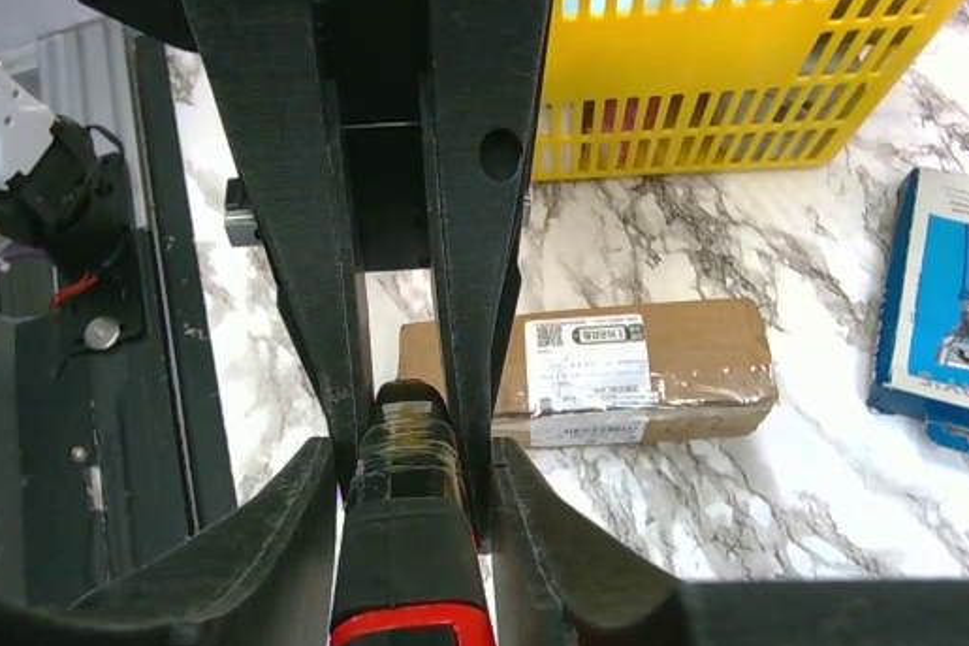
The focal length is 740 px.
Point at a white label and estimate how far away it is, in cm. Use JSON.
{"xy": [587, 362], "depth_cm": 46.8}
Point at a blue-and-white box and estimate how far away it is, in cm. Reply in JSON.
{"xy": [960, 330], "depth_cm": 49.9}
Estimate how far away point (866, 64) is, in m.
0.474
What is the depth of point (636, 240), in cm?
58.8
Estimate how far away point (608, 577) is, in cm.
7.8
